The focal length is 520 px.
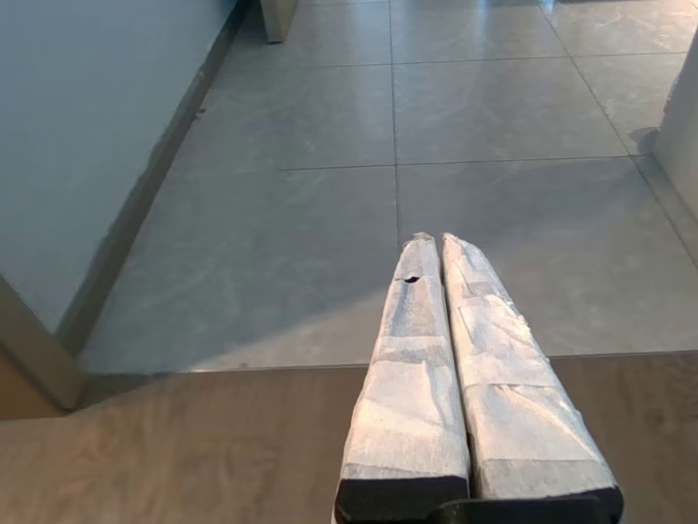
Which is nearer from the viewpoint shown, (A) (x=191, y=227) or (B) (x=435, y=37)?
(A) (x=191, y=227)

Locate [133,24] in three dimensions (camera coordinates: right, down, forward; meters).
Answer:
(-0.500, -0.553, 1.279)

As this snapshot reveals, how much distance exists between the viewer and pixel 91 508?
0.777 m

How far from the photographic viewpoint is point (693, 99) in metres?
1.089

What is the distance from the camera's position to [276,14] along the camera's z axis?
1.909 m

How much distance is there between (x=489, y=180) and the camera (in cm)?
126.8

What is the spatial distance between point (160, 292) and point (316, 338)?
0.352 meters

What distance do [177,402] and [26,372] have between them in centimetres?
22.0

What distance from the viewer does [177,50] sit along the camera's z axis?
1.541m

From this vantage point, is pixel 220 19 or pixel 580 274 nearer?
pixel 580 274

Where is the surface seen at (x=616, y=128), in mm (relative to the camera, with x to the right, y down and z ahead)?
(738, -369, 1394)

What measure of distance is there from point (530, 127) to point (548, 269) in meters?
0.566

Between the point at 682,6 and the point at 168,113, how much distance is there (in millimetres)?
1973

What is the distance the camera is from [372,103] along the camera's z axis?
160.1cm

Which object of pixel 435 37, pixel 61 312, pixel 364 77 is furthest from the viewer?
pixel 435 37

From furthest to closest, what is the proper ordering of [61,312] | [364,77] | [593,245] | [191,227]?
[364,77], [191,227], [593,245], [61,312]

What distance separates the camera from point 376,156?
4.548 feet

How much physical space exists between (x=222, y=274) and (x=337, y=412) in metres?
0.420

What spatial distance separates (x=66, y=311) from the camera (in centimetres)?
95.9

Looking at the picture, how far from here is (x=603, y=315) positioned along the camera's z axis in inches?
36.91

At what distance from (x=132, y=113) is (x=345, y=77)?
2.419ft

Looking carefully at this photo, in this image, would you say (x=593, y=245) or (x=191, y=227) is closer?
(x=593, y=245)

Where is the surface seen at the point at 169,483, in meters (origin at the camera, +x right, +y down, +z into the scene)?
(-0.267, 0.332, 0.792)
